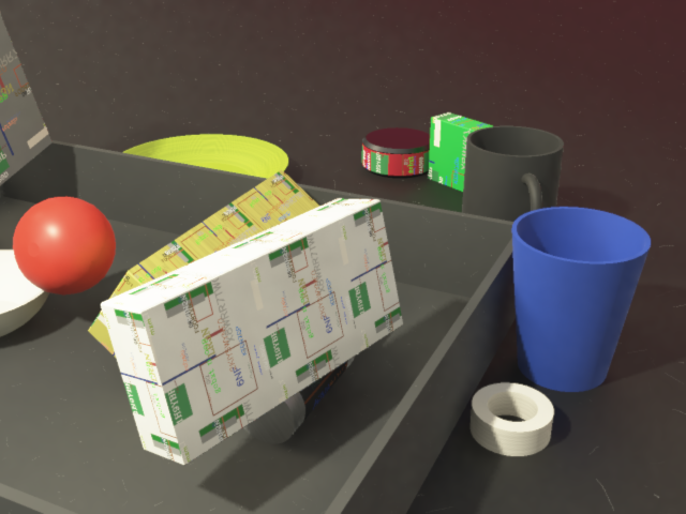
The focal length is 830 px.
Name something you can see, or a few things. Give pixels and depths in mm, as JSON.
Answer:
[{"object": "box", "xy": [252, 324], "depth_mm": 456}, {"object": "can", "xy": [397, 152], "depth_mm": 927}, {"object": "cup", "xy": [572, 293], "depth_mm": 533}]

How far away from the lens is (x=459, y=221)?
2.187ft

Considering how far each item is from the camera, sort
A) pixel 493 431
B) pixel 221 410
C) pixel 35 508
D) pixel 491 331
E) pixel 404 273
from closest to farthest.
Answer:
pixel 35 508 → pixel 221 410 → pixel 493 431 → pixel 491 331 → pixel 404 273

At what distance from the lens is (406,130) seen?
0.99 m

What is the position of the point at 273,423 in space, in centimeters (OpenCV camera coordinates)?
(-4.3, 10.3, 51.5)

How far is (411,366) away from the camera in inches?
23.67

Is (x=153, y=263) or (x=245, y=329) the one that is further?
(x=153, y=263)

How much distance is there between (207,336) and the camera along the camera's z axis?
1.424 feet

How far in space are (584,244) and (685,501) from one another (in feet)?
0.64

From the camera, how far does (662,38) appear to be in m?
1.61

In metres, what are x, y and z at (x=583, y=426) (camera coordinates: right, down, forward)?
(0.157, 0.111, 0.544)

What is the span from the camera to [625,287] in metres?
0.54

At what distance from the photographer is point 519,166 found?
70.6cm

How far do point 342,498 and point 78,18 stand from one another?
1645 mm

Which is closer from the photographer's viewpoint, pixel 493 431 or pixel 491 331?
pixel 493 431

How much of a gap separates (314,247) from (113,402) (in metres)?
0.19

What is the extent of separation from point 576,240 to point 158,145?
555 millimetres

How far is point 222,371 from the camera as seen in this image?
17.43 inches
